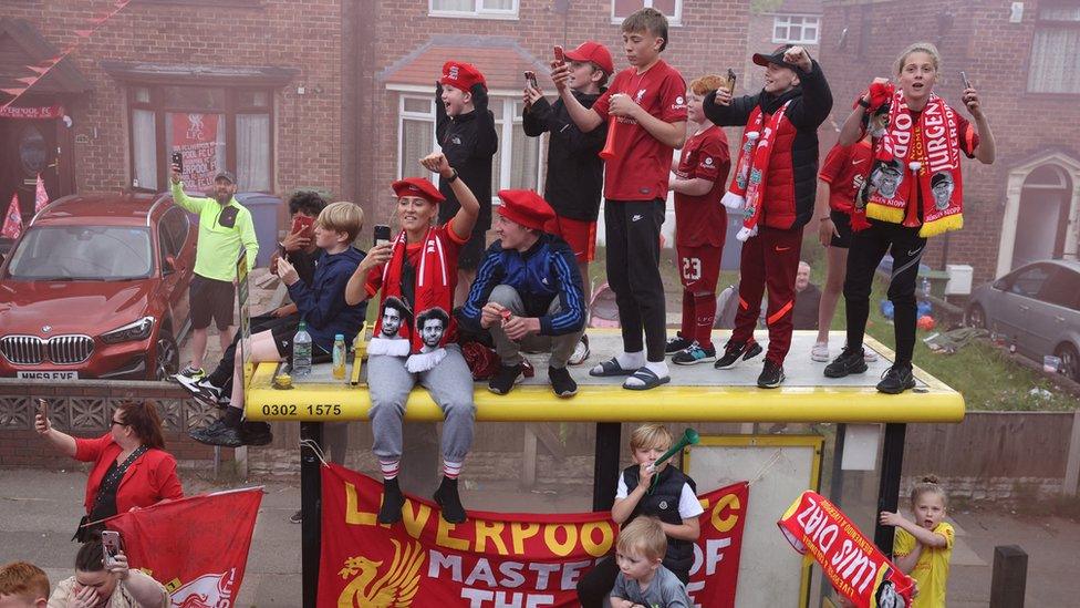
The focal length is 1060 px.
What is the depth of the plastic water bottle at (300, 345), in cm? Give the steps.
Opposite edges: (303, 322), (300, 376)
True size ≈ 30.1 cm
Apparent size = √((303 - 300)² + (376 - 322)²) = 54 px
Distance from the camera = focal length · true size / apparent size = 1060 · 30.1 / 54 = 590.9 cm
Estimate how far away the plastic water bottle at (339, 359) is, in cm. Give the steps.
Opposite edges: (339, 333), (339, 380)
True size ≈ 25.8 cm
Apparent size = 380 - 333 = 47 px
Distance from the camera = focal length · true size / apparent size = 1060 · 25.8 / 47 = 581.9 cm
